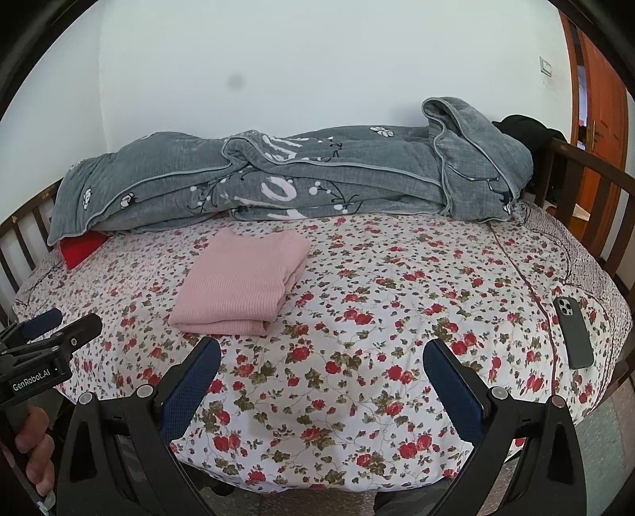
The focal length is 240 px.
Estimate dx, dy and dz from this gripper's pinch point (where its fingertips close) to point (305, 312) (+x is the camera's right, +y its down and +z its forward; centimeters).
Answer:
(-2.7, 2.7, 23.4)

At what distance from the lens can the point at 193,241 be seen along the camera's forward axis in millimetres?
612

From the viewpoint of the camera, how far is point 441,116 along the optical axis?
0.568 meters

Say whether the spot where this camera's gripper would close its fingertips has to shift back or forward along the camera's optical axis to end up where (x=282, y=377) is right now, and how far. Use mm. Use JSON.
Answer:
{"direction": "forward", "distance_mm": 152}

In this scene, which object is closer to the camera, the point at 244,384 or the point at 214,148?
the point at 244,384

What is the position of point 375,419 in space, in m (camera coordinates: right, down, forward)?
(0.061, 0.172, 0.241)

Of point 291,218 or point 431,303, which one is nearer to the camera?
point 431,303

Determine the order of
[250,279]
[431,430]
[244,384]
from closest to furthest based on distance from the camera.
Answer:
[431,430] → [244,384] → [250,279]

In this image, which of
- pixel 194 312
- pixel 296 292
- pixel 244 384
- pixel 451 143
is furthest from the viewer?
pixel 451 143

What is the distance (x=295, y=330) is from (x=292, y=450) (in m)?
0.165

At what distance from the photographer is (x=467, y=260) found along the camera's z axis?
445 mm

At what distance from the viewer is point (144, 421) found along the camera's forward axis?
0.166 feet

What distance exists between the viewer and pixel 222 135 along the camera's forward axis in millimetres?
834

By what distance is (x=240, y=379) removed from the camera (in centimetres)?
27.9

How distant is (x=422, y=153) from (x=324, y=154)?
0.280m

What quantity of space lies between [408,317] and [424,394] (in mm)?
115

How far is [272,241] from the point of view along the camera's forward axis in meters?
0.462

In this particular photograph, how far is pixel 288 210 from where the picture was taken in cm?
64.9

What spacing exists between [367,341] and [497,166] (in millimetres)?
592

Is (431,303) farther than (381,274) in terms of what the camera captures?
No

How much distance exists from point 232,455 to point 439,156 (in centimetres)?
76.9

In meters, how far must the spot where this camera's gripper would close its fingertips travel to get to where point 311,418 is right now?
0.179

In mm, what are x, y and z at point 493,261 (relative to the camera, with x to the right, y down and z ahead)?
(363, -20, 433)

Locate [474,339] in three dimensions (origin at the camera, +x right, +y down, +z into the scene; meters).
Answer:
(0.207, 0.094, 0.279)

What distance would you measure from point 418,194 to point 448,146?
0.171 meters

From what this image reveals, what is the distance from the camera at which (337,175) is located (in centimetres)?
60.7

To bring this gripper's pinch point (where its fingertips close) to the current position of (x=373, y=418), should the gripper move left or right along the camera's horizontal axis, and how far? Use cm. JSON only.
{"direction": "right", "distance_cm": 5.7}
